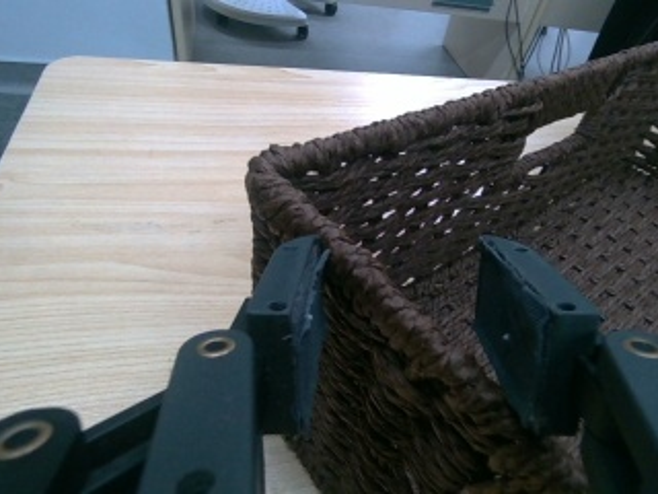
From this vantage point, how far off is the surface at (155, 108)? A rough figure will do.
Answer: 14 in
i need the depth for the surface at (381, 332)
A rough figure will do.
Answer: 4 in
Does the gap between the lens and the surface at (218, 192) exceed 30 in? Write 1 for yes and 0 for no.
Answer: 0
